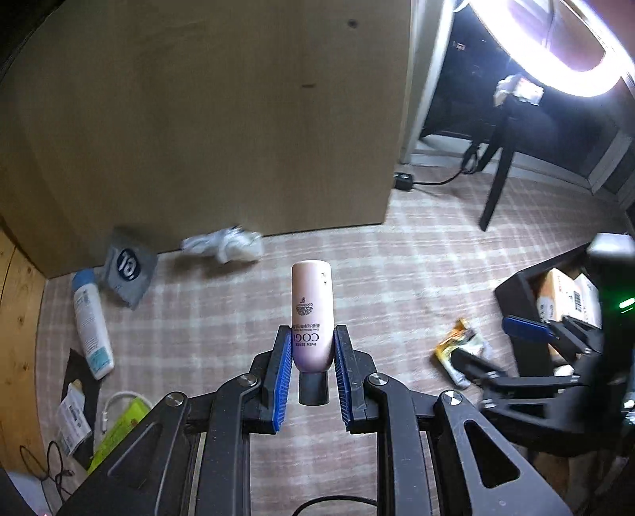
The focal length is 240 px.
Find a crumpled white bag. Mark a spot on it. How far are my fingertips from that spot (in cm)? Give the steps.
Where the fingertips would meet: pixel (313, 332), depth ≈ 13.1 cm
Crumpled white bag: pixel (226, 248), depth ≈ 20.9 cm
Forward = object depth - fingertip depth = 20.9 - 13.1 = 7.8 cm
Right of the fingertips ≈ -7.8 cm
Down from the fingertips ≈ -5.3 cm
Straight-line distance = sqrt(forward^2 + right^2 + down^2) = sqrt(7.8^2 + (-7.8)^2 + (-5.3)^2) = 12.2 cm
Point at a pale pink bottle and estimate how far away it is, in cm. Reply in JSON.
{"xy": [312, 308], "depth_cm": 11.3}
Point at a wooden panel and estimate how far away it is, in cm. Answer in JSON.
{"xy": [199, 119], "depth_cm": 14.6}
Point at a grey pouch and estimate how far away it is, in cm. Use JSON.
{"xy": [129, 270], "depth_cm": 20.8}
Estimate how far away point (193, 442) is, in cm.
5.7
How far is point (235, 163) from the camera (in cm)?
18.2
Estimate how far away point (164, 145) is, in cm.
15.3
